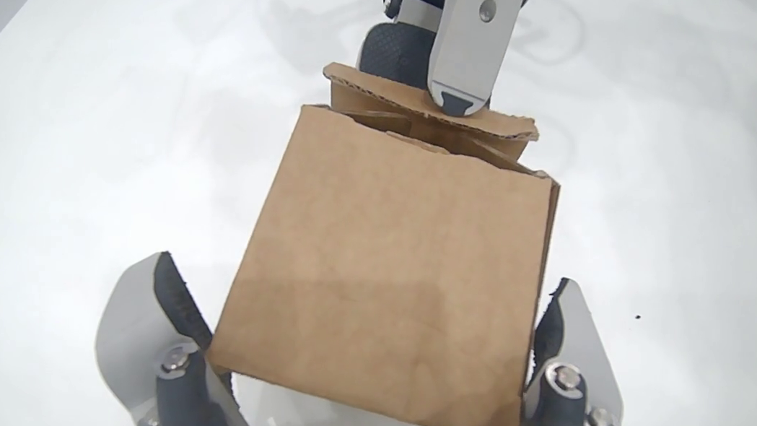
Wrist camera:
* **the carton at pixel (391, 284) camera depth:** 0.09 m
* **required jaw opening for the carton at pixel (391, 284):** 0.08 m
